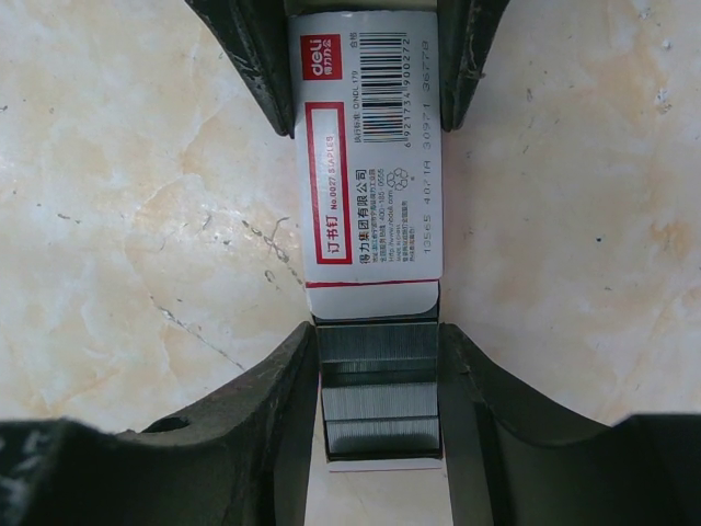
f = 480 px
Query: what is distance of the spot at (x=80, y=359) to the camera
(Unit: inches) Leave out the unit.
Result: 6.4
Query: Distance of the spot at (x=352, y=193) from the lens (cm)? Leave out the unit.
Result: 12.7
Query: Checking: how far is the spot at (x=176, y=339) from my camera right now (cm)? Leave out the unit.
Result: 15.7
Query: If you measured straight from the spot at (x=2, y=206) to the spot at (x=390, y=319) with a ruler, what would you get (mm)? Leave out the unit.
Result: 118
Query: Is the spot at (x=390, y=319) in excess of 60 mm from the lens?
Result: Yes
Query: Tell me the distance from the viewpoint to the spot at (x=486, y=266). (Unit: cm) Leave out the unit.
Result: 14.2
